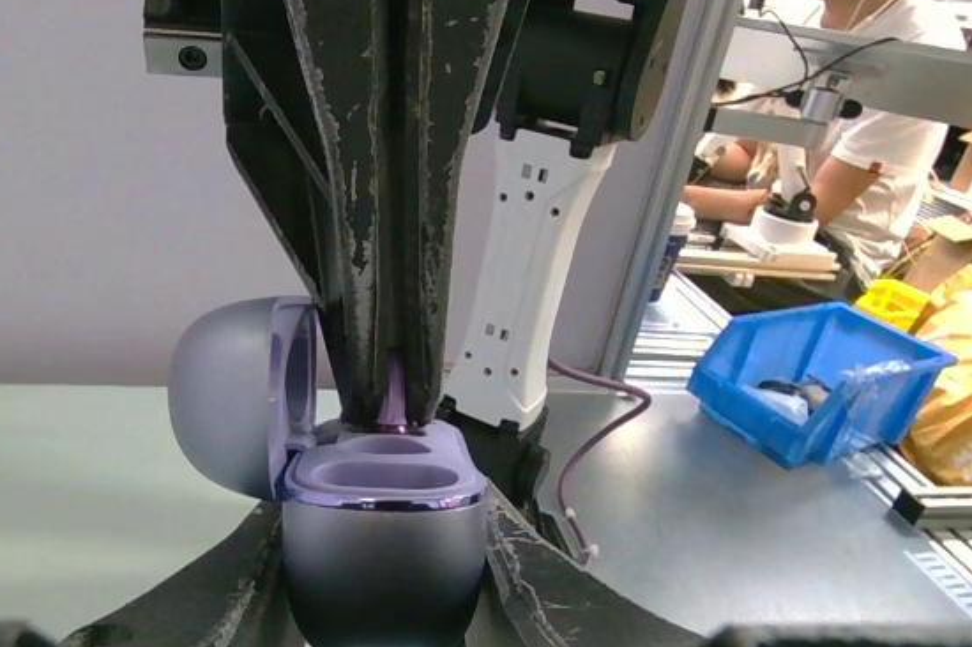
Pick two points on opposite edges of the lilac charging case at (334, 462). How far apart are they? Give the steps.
True size ≈ 5.3 cm
Endpoints: (232, 306), (454, 645)
Apparent size = √((454 − 232)² + (645 − 306)²) = 405 px
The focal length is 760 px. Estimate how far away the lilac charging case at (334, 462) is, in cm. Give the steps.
Distance = focal length × true size ÷ apparent size = 760 × 5.3 ÷ 405 = 9.9 cm
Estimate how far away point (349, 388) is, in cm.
12.7
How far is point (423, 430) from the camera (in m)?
0.124
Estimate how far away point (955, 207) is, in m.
3.443
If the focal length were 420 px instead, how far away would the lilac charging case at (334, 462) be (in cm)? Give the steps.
Distance = focal length × true size ÷ apparent size = 420 × 5.3 ÷ 405 = 5.5 cm
